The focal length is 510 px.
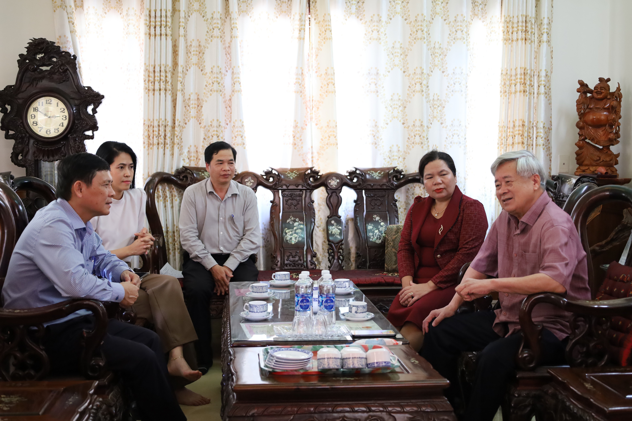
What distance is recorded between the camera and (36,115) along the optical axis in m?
3.50

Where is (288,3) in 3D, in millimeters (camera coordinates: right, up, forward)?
(-229, 1697, 4188)

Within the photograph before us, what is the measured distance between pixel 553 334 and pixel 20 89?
353 cm

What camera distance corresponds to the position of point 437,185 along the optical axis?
2.80 m

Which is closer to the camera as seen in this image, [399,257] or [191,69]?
[399,257]

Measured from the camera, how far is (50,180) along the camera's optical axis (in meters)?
3.61

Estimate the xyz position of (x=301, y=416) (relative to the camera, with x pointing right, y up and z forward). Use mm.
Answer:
(-42, -589, 1459)

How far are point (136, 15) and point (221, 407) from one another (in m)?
3.24

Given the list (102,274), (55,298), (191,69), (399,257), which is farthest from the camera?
(191,69)

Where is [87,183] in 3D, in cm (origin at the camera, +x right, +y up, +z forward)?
(-92, 11, 205)

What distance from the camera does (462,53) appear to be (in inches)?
169

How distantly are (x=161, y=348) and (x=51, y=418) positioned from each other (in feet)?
2.73

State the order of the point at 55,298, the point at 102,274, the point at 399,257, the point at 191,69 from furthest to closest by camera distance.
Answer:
the point at 191,69 → the point at 399,257 → the point at 102,274 → the point at 55,298

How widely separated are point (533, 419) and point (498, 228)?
1.01m

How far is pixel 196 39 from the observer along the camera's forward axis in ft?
13.0

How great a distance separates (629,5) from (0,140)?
5066 mm

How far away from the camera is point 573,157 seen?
4422 millimetres

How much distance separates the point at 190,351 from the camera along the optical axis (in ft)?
9.04

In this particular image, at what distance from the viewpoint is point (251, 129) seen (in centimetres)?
424

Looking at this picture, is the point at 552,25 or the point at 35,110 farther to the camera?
the point at 552,25

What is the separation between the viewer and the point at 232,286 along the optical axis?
2.82 m

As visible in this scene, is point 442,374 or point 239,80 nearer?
point 442,374

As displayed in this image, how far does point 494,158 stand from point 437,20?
1265 millimetres
